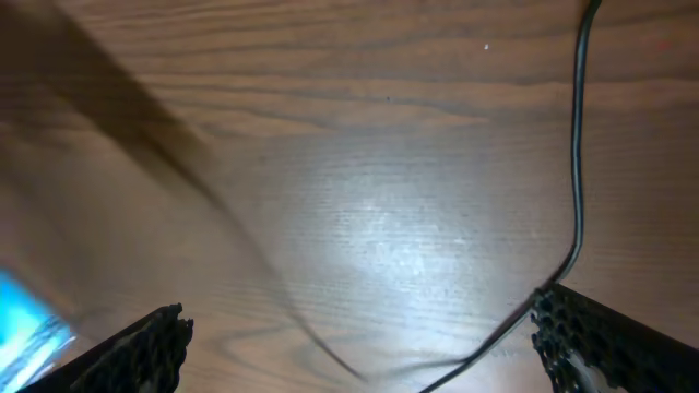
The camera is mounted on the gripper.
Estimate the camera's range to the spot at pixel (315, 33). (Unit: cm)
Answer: From the viewpoint of this photo, the spot at pixel (315, 33) is 22.7 cm away.
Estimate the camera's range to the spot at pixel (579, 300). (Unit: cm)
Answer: From the viewpoint of this photo, the spot at pixel (579, 300) is 7.7 cm away.
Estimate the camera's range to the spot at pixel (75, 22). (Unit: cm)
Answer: From the viewpoint of this photo, the spot at pixel (75, 22) is 27.0 cm away.
